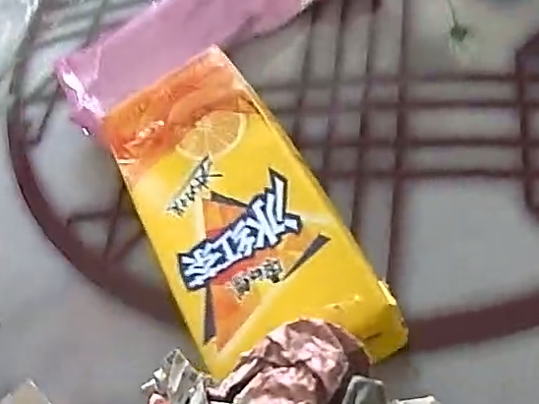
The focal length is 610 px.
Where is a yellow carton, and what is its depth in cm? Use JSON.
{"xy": [255, 249], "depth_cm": 18.3}
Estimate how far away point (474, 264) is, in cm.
19.9
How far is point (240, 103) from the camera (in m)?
0.207
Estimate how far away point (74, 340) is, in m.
0.239
